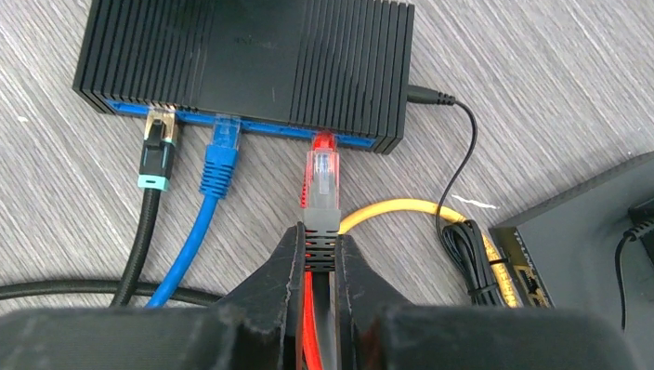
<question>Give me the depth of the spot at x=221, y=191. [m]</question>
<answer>Maybe 0.172 m.</answer>
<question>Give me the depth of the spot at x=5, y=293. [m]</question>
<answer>Maybe 0.166 m.</answer>
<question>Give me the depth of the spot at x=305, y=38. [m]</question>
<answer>Maybe 0.179 m.</answer>
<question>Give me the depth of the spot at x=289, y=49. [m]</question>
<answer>Maybe 0.177 m.</answer>
